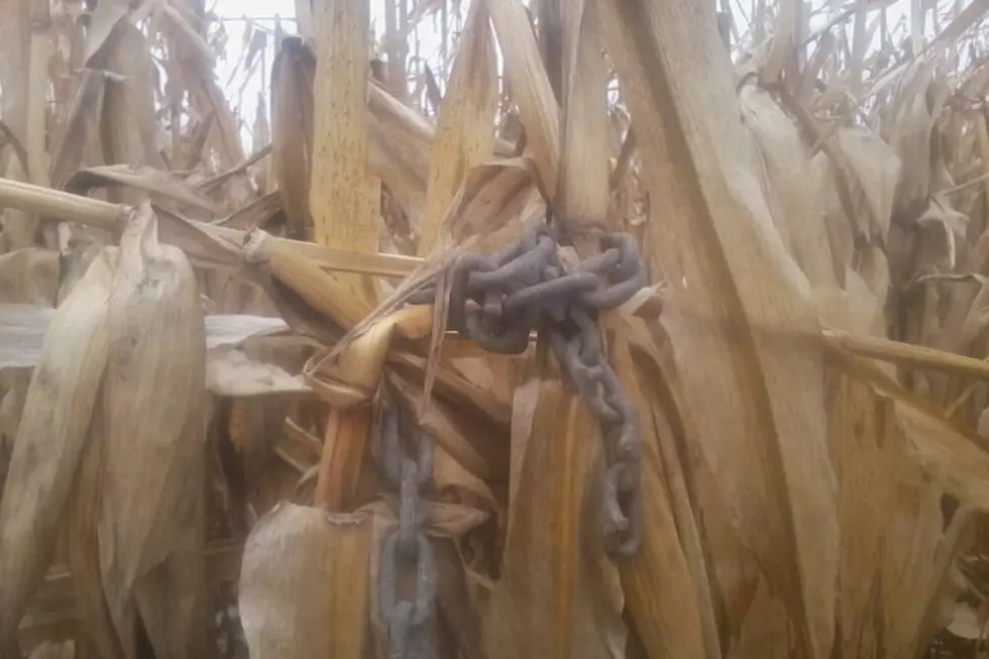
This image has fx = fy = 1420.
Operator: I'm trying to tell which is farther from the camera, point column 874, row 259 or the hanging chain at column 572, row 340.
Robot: Point column 874, row 259.
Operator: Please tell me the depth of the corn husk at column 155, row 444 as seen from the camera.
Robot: Approximately 77.5 centimetres.
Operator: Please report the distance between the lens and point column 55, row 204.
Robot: Approximately 79.1 centimetres.
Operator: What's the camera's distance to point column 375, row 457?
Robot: Approximately 76.7 centimetres.
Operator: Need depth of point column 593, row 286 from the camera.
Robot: Approximately 71.7 centimetres.
